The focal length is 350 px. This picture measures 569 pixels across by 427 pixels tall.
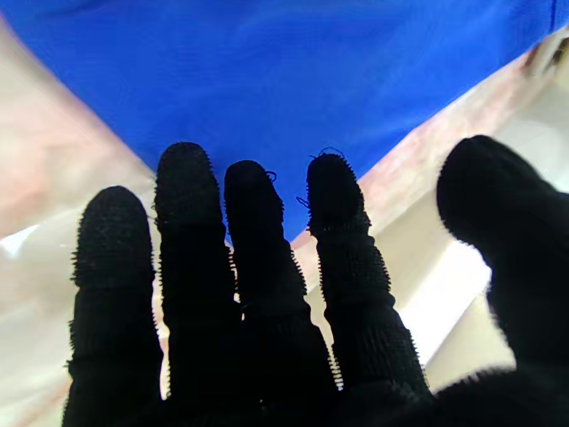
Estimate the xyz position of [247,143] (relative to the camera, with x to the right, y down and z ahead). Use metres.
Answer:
(-0.020, -0.038, 0.190)

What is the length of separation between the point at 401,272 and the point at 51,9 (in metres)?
0.426

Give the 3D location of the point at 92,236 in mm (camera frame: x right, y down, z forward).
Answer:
(-50, 6, 90)

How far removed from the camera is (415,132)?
0.334 m

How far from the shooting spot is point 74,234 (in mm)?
155

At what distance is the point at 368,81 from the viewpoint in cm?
22.4

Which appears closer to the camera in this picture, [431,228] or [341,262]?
[341,262]

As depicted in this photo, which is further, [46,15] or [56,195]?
[56,195]

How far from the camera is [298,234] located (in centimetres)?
31.3

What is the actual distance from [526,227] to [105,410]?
92 millimetres

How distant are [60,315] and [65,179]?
88 mm

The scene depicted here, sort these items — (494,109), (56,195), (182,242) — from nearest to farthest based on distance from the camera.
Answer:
(182,242) < (56,195) < (494,109)

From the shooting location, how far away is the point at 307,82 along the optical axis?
18.9cm

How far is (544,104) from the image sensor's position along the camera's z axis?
1.692ft

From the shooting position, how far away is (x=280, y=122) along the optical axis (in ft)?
0.646

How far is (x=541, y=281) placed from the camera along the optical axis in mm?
58

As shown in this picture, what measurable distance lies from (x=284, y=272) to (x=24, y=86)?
97 mm

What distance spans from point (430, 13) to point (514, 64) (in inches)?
9.50

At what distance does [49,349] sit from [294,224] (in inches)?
7.23

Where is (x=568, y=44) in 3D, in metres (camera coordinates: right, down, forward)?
(0.332, -0.197, 0.407)

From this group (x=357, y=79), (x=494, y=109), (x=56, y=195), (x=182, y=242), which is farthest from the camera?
(x=494, y=109)

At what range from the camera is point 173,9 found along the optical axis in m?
0.119

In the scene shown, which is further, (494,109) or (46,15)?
(494,109)
